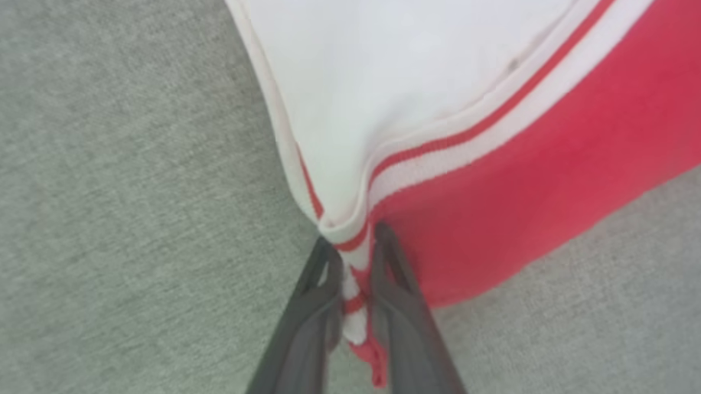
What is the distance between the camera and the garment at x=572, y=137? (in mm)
It's 104 millimeters away.
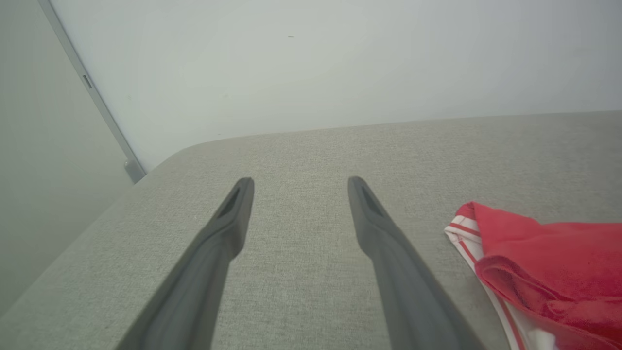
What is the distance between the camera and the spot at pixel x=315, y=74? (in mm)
It's 598 millimeters away.
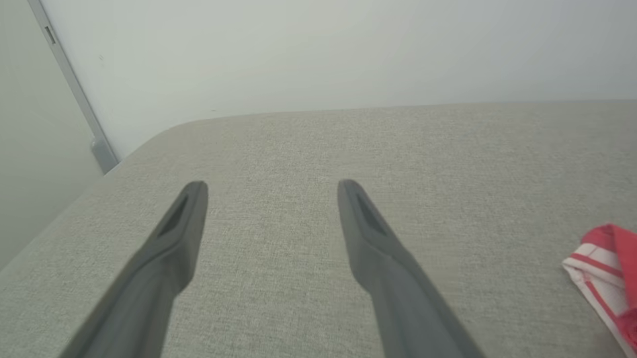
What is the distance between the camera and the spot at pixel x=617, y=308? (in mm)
It's 190 millimeters away.
